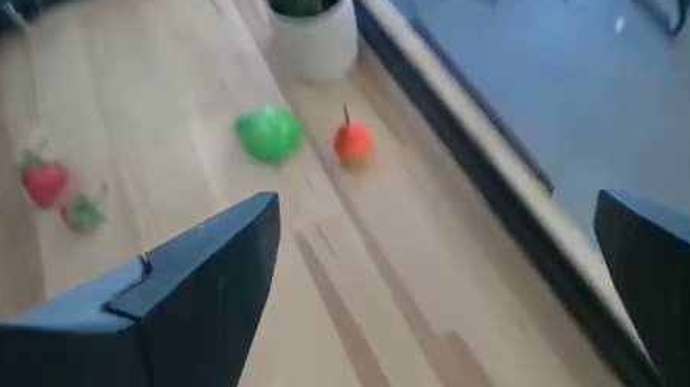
A gripper closing on the green fruit @ column 268, row 128 needs an opening of about 4.9 cm.
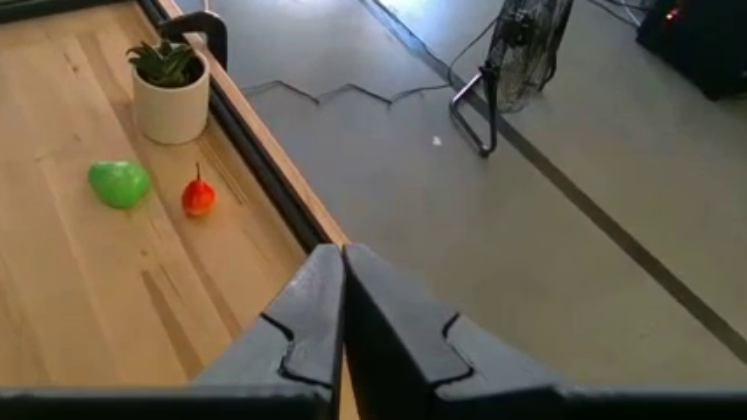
A gripper closing on the white potted plant @ column 168, row 69 needs an opening of about 7.4 cm.
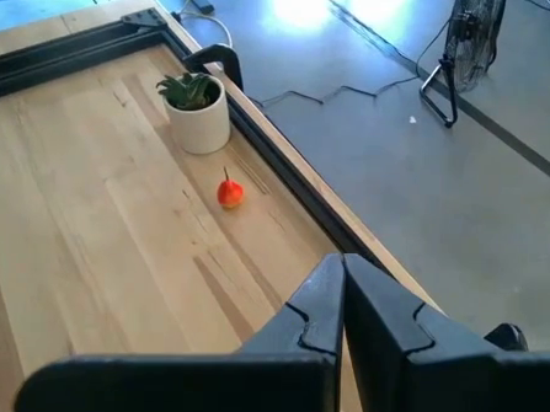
A gripper closing on the potted plant @ column 193, row 92 needs an opening of about 7.1 cm.
